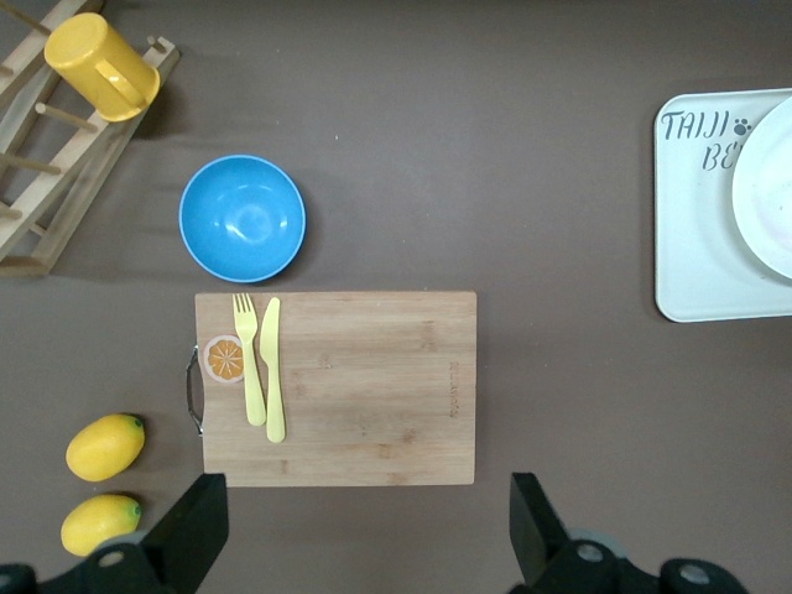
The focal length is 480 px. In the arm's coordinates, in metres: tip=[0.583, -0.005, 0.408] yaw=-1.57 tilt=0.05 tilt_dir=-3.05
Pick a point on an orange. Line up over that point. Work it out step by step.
Orange: at (224, 349)
Where the gripper would land: (390, 309)
Error right in the picture ≈ -0.194 m
Error up in the picture ≈ -0.042 m
Picture right, in the arm's axes = (cos(yaw), sin(yaw)) = (cos(-1.57), sin(-1.57)) = (0.001, -1.000)
Picture up, in the arm's axes = (-sin(yaw), cos(yaw)) = (1.000, 0.001)
Move = error right × picture right + error up × picture up = -0.194 × (0.001, -1.000) + (-0.042) × (1.000, 0.001) = (-0.042, 0.194) m
New position = tip + move = (0.583, -0.005) + (-0.042, 0.194) = (0.541, 0.189) m
Length of the move = √((-0.042)² + 0.194²) = 0.198 m
Lined up already (within 0.02 m)? 0.198 ≥ 0.02, so no
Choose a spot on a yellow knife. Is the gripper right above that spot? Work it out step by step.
Yellow knife: at (270, 324)
Where the gripper would land: (390, 309)
Error right in the picture ≈ -0.140 m
Error up in the picture ≈ -0.014 m
Picture right, in the arm's axes = (cos(yaw), sin(yaw)) = (cos(-1.57), sin(-1.57)) = (0.001, -1.000)
Picture up, in the arm's axes = (-sin(yaw), cos(yaw)) = (1.000, 0.001)
Move = error right × picture right + error up × picture up = -0.140 × (0.001, -1.000) + (-0.014) × (1.000, 0.001) = (-0.014, 0.140) m
New position = tip + move = (0.583, -0.005) + (-0.014, 0.140) = (0.569, 0.135) m
Length of the move = √((-0.014)² + 0.140²) = 0.141 m
Lined up (within 0.02 m)? 0.141 ≥ 0.02, so no
